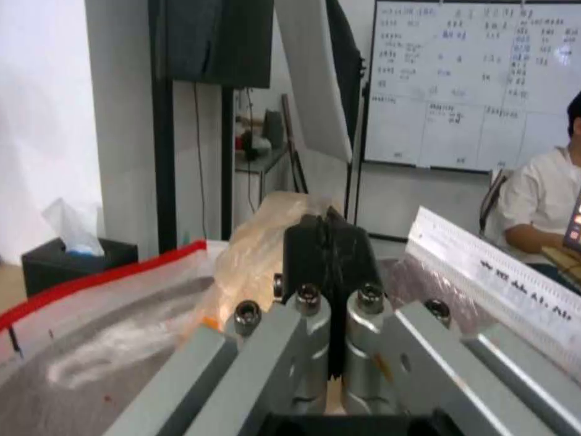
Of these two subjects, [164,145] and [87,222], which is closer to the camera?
[87,222]

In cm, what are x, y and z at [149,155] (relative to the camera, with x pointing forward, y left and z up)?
(92.4, 43.3, 14.4)

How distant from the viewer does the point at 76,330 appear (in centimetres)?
24.8

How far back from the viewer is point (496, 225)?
1634mm

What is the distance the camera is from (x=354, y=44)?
1651 mm

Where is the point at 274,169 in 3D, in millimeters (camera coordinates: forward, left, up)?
(2361, 127, 286)

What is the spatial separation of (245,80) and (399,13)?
5.493ft

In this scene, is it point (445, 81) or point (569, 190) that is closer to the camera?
point (569, 190)

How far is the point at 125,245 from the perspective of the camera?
2.506 feet

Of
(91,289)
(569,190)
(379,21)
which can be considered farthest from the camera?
(379,21)

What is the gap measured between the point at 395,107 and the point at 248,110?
48.14 inches

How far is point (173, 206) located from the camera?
35.17 inches

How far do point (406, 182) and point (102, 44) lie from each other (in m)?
2.528

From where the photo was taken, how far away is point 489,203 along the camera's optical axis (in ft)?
5.637

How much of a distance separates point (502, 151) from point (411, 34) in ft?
3.397

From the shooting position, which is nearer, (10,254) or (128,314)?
(128,314)

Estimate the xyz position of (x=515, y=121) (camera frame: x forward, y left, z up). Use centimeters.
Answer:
(236.0, -179.4, 57.8)

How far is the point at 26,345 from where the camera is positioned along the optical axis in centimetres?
22.2

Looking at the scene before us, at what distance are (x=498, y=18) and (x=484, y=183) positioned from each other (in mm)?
1006

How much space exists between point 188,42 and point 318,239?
0.803 m

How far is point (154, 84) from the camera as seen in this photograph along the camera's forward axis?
802 millimetres

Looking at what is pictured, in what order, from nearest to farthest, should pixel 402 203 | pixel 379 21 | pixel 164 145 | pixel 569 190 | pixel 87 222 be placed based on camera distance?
pixel 87 222 < pixel 164 145 < pixel 569 190 < pixel 379 21 < pixel 402 203

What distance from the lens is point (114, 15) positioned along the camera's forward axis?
748 mm
